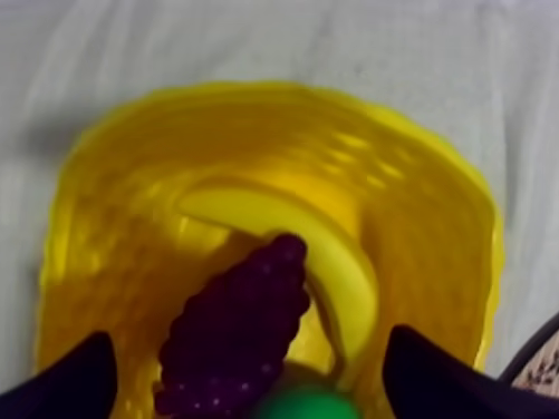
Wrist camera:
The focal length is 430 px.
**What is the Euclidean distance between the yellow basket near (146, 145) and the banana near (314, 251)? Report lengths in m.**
0.108 m.

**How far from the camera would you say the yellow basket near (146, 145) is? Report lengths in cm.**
20.1 cm.

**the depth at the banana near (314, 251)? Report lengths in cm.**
24.2 cm.

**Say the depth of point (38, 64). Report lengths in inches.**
11.3 in.

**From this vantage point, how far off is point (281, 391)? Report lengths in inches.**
9.2 in.

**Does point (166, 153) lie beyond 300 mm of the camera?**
No.

